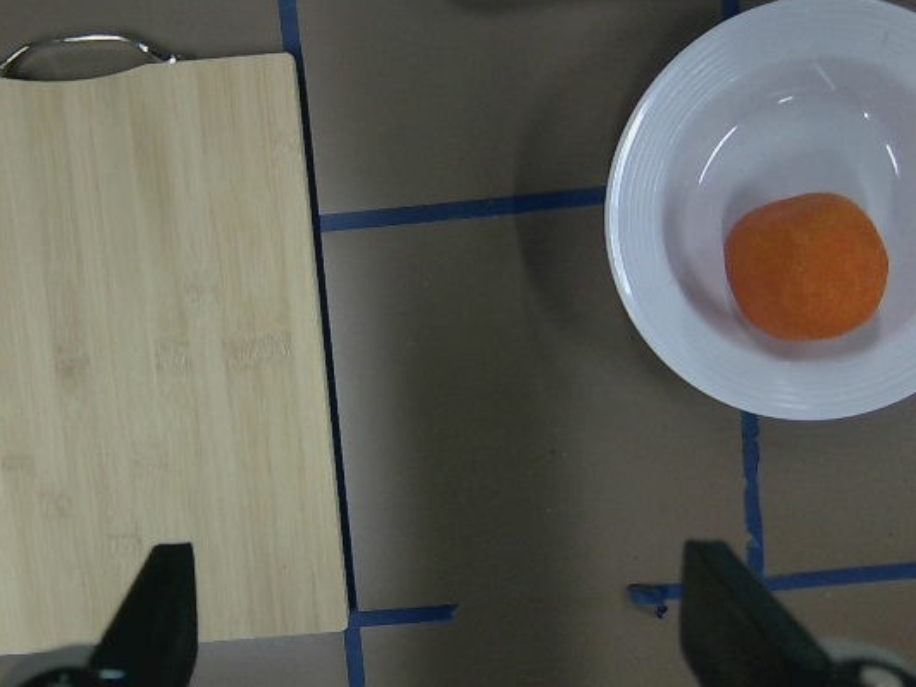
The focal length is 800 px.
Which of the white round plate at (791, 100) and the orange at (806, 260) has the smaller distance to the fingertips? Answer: orange
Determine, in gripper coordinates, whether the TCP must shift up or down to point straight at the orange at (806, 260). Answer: up
